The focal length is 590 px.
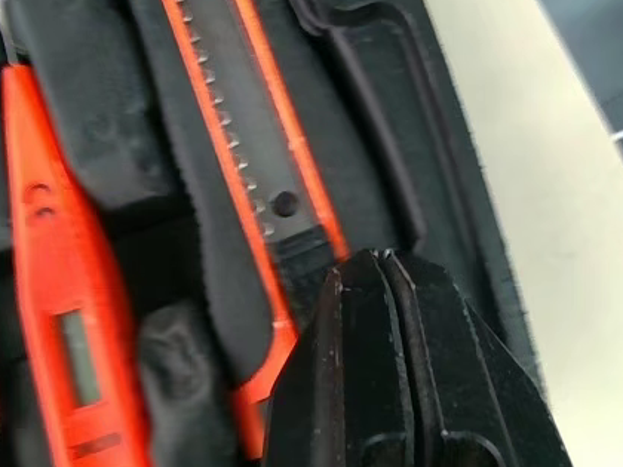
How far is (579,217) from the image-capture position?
4.86 inches

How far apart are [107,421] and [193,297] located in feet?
0.092

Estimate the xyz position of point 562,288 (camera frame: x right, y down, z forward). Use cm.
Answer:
(5.3, 1.2, 12.1)

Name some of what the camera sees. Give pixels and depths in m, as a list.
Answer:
- orange-black utility knife (238, 150): 0.110 m
- slim orange tester pen (71, 358): 0.105 m
- black tool case (416, 106): 0.103 m

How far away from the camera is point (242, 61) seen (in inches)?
4.46

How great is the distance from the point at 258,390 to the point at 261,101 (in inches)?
2.10

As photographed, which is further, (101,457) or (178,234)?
(178,234)

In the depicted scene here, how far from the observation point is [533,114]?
128mm

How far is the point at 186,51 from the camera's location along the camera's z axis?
113 mm

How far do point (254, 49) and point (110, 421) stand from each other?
7.2cm

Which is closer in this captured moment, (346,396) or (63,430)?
(346,396)

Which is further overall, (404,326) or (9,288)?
(9,288)

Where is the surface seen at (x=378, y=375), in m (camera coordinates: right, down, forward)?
(0.007, 0.016, 0.064)

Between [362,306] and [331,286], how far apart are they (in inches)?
0.41

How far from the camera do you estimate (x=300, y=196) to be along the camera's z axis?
10.7 cm

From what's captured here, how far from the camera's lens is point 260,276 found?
105mm

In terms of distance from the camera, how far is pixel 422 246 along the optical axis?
100mm

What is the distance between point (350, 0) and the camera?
104mm
